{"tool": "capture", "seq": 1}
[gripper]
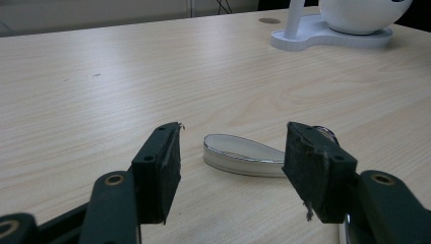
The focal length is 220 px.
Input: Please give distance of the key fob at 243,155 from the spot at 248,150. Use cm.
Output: 0.6 cm
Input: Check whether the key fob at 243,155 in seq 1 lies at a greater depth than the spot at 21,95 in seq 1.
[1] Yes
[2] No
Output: [2]
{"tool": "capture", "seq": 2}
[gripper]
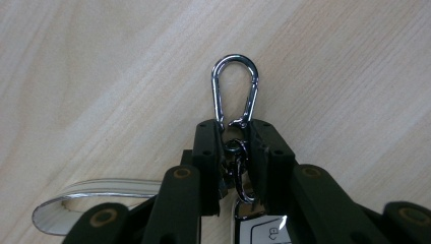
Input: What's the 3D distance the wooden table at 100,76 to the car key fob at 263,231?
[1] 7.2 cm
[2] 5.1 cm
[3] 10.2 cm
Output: [3]
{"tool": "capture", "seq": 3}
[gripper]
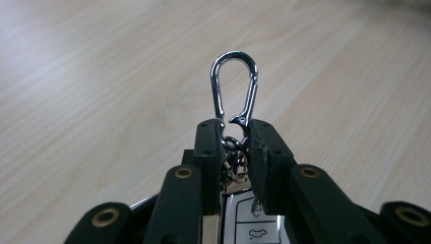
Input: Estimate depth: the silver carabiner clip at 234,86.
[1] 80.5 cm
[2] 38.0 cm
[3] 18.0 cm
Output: [3]
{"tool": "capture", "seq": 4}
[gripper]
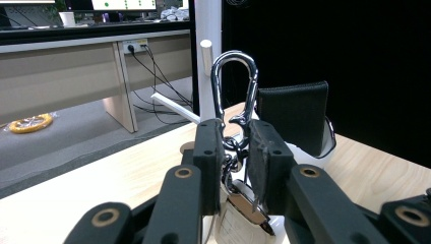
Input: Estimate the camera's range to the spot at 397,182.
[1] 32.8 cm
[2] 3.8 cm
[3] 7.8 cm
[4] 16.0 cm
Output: [1]
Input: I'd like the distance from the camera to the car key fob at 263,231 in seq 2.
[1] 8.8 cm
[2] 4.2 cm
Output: [1]
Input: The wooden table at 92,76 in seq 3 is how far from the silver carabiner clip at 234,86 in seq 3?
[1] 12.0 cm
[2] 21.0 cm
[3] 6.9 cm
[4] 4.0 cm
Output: [1]
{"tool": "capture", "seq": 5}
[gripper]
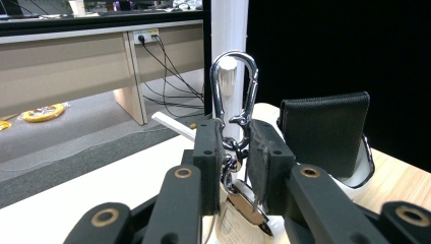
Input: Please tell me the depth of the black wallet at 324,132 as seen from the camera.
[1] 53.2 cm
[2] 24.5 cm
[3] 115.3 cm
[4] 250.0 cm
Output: [2]
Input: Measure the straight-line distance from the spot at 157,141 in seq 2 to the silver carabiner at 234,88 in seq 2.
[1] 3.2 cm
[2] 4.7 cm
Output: [2]
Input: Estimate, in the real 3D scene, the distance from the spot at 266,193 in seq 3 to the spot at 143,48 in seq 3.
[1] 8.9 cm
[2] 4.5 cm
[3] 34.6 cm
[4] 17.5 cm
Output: [4]
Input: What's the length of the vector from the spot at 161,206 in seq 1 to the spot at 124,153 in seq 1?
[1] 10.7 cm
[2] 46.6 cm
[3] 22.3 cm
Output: [1]
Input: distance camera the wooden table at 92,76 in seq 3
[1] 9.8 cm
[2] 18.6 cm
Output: [2]
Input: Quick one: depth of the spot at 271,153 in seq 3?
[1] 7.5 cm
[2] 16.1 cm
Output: [1]
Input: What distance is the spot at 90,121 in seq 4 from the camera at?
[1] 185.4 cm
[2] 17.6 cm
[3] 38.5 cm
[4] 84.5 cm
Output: [1]
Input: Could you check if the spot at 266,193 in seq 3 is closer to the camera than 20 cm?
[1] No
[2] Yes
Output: [2]
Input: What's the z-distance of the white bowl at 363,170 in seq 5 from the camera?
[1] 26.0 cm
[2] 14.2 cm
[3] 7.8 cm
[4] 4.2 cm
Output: [1]
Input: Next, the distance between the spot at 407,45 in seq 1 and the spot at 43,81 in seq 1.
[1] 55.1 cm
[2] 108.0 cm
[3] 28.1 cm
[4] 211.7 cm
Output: [1]
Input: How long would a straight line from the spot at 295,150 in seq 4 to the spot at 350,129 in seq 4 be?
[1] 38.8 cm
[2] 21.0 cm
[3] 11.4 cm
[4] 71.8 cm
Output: [4]
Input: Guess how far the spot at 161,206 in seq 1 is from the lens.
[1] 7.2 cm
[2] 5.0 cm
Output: [1]
